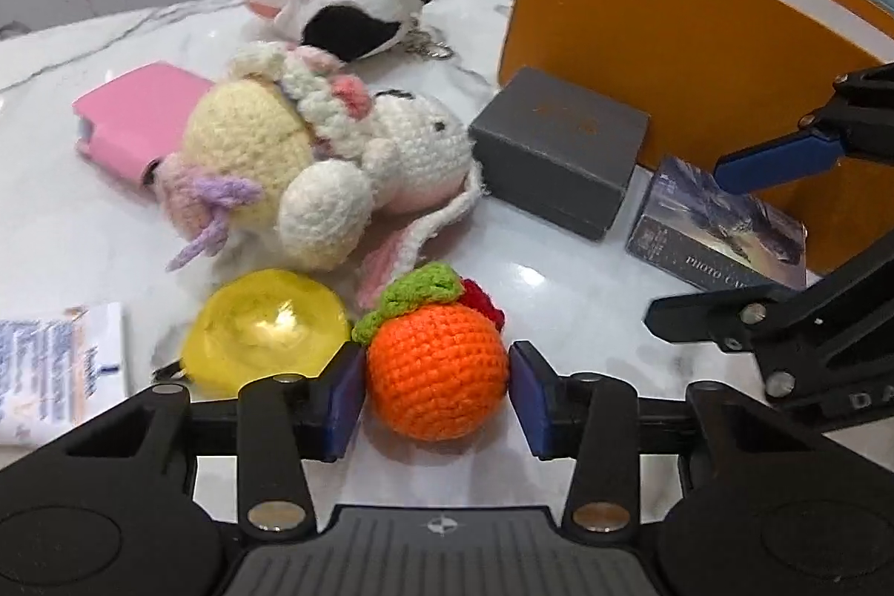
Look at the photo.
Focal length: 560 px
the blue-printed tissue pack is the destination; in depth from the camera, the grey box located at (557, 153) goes closer
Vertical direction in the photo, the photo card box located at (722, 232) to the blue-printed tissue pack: down.
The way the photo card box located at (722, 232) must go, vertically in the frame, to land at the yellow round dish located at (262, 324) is down.
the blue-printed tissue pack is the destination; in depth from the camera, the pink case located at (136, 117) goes closer
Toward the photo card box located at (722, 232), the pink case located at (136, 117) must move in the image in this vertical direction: down.
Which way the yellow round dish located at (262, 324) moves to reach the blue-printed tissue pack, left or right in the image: left.
